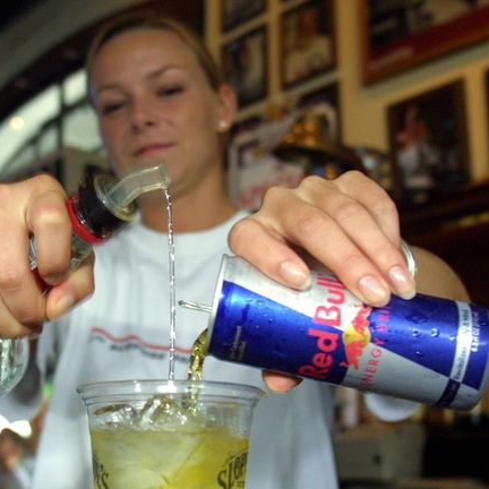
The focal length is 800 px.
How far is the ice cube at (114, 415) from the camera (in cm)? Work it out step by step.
Edges: (91, 415), (138, 415)
True size ≈ 3.9 cm
Apparent size = 138 - 91 = 47 px
Depth = focal length * true size / apparent size = 800 * 3.9 / 47 = 66.4 cm
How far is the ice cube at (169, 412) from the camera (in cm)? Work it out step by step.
Edges: (135, 415), (197, 415)
True size ≈ 5.0 cm
Apparent size = 197 - 135 = 62 px
Depth = focal length * true size / apparent size = 800 * 5.0 / 62 = 64.5 cm
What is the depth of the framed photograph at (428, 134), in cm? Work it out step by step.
Edges: (427, 91), (426, 200)
True size ≈ 31.9 cm
Apparent size = sqrt((427 - 426)^2 + (200 - 91)^2) = 109 px
Depth = focal length * true size / apparent size = 800 * 31.9 / 109 = 234.1 cm
